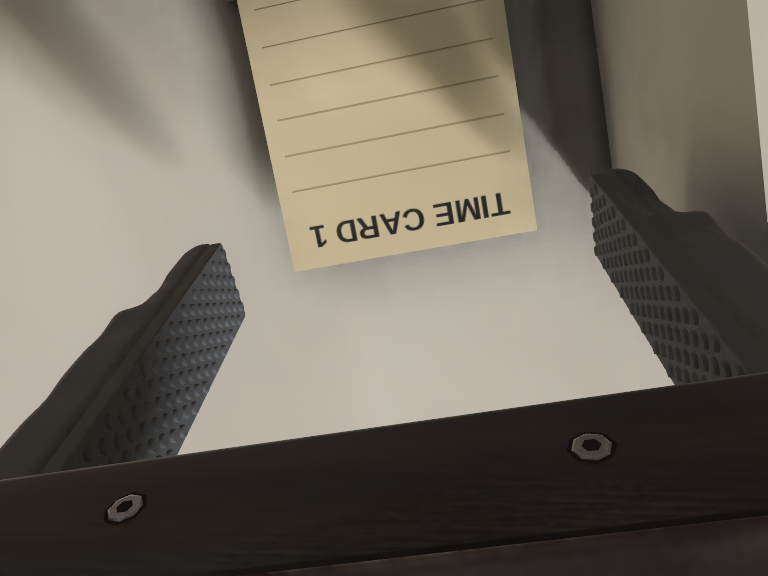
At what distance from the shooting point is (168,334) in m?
0.146

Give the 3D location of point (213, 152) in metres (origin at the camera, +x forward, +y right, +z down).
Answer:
(0.257, -0.066, -0.052)

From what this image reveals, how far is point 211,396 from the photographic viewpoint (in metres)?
0.275

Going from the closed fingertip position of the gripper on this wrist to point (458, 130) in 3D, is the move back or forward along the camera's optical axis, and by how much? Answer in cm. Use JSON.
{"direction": "forward", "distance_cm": 3.3}

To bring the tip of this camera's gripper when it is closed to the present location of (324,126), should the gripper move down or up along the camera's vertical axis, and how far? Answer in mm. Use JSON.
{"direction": "up", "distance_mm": 43}

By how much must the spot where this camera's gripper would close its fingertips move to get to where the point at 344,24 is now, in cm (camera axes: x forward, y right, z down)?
(3.0, -1.9, -7.4)

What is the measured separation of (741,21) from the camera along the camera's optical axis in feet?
0.409

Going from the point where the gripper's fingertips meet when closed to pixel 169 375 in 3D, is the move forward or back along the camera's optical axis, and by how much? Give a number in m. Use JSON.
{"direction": "back", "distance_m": 0.042}

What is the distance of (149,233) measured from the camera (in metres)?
0.265

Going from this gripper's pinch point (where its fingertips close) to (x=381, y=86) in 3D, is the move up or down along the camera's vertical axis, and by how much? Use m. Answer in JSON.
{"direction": "up", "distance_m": 0.055}

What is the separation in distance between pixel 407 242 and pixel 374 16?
0.074 meters

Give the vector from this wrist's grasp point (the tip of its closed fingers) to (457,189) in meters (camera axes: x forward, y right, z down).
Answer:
(0.036, 0.018, -0.022)

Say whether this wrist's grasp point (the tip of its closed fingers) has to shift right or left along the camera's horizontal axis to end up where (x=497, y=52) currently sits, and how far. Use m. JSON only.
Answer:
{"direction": "right", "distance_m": 0.030}

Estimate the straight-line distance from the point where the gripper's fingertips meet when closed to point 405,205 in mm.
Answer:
43

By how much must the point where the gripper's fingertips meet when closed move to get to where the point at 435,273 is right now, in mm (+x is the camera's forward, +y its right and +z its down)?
(72, 13, 5)

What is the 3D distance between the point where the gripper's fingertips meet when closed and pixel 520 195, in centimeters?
5.6

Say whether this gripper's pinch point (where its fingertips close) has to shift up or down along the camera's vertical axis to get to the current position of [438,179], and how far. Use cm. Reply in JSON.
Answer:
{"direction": "up", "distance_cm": 2.5}

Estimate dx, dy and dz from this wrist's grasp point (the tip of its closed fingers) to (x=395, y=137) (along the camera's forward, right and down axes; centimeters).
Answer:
(3.5, -0.3, -3.9)

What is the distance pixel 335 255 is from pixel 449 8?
0.289ft

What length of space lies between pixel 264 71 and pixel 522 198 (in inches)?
3.74
